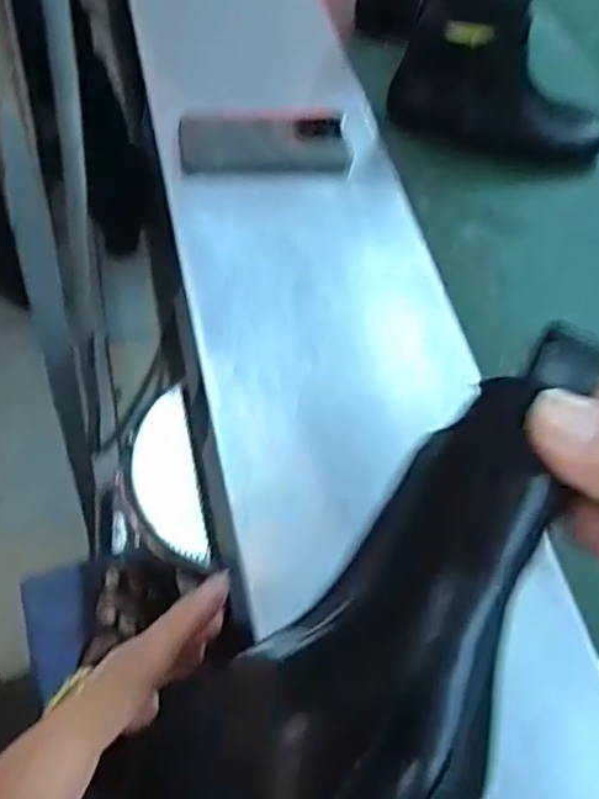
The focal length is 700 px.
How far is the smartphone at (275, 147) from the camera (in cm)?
70.8
